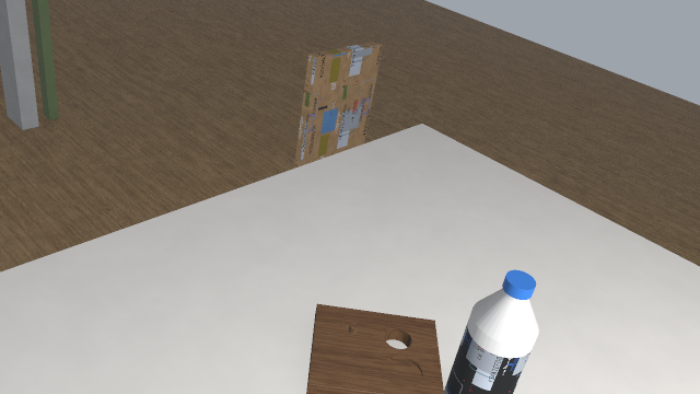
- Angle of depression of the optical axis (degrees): 32°
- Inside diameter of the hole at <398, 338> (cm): 3 centimeters
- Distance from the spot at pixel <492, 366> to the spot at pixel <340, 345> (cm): 18 centimeters
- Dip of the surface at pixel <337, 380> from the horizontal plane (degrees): 0°
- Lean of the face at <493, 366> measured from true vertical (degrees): 0°
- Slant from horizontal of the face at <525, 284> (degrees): 2°
